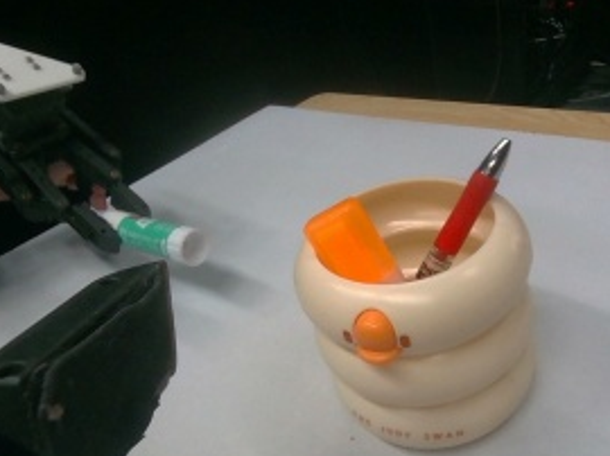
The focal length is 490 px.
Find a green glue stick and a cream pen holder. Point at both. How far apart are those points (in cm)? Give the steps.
Green glue stick: pixel (154, 238), depth ≈ 32.6 cm
Cream pen holder: pixel (434, 398), depth ≈ 19.7 cm
Gap across the image ≈ 17.9 cm
Depth gap = 32.6 - 19.7 = 12.9 cm
Straight-line distance = sqrt(gap across the image^2 + depth gap^2) = sqrt(17.9^2 + 12.9^2) = 22.1 cm
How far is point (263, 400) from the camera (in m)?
0.279
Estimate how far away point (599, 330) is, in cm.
26.4
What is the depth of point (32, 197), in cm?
34.4
